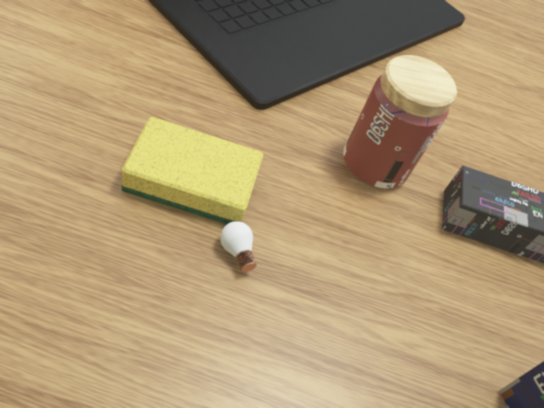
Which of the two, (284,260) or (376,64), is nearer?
(284,260)

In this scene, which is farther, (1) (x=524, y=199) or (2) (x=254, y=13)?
(2) (x=254, y=13)

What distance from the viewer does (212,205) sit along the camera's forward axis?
0.428 meters

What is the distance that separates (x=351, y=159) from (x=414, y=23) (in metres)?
0.254

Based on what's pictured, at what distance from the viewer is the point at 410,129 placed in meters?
0.441

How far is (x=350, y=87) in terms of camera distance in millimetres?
580

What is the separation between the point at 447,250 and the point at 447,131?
0.489 ft

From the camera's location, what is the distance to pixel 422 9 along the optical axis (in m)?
0.681

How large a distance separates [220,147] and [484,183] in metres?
0.224

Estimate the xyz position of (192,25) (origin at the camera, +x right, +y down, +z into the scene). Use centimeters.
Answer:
(-7.8, -17.6, 56.4)

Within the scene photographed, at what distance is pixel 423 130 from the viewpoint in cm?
44.2

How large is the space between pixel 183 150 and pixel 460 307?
9.73 inches

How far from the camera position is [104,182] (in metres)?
0.441

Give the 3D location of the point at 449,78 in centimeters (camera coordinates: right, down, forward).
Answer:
(13.9, -9.8, 44.8)

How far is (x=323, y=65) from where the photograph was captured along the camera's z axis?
572mm

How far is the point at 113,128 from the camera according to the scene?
47.6cm

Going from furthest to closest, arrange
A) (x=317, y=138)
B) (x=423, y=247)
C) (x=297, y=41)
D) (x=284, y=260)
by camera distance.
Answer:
1. (x=297, y=41)
2. (x=317, y=138)
3. (x=423, y=247)
4. (x=284, y=260)
